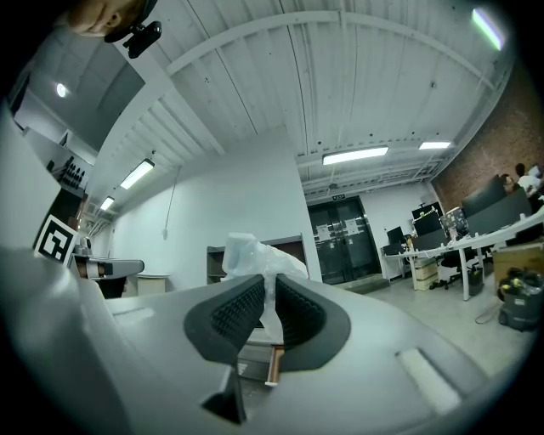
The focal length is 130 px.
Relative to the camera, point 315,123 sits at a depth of 1.62 meters.
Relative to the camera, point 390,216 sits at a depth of 2.89 meters.
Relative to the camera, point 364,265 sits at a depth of 2.90 meters.
